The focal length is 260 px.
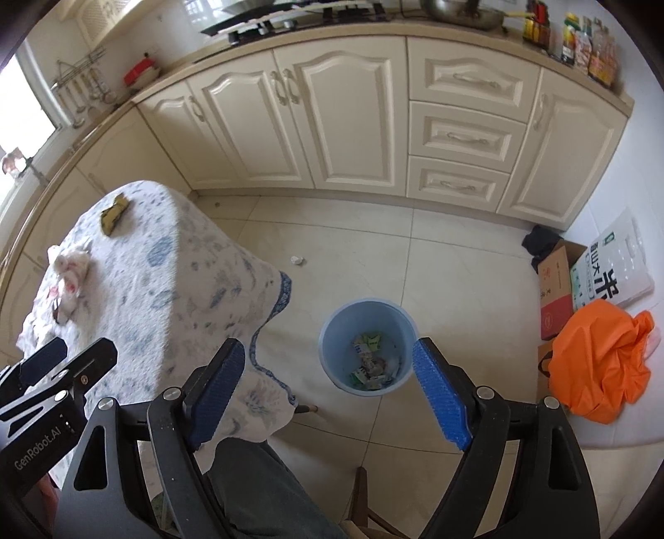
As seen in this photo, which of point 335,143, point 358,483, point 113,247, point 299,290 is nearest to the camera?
point 113,247

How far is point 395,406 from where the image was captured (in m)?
0.705

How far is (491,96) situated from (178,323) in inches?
34.22

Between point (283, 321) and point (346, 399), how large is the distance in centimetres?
35.9

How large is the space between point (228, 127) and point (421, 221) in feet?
2.953

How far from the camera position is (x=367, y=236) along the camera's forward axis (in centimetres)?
102.8

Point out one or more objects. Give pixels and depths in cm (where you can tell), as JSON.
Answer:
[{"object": "cardboard box", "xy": [556, 282]}, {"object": "orange bag", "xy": [602, 365]}, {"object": "white printed sack", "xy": [610, 270]}, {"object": "small white scrap", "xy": [296, 260], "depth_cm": 101.5}]

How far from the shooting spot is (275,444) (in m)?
0.701

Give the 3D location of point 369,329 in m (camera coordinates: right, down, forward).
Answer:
(0.134, 0.176, 0.775)

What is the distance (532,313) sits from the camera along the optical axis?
2.420 feet

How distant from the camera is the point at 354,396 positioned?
2.444 ft

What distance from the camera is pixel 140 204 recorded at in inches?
11.52

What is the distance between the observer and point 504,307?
0.780 m

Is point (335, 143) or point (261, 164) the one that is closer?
point (335, 143)

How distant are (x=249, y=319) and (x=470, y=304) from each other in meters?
0.786

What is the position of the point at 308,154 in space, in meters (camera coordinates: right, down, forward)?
(-0.069, -0.463, 0.928)

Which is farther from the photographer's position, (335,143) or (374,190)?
(374,190)

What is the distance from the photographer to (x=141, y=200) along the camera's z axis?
11.70 inches
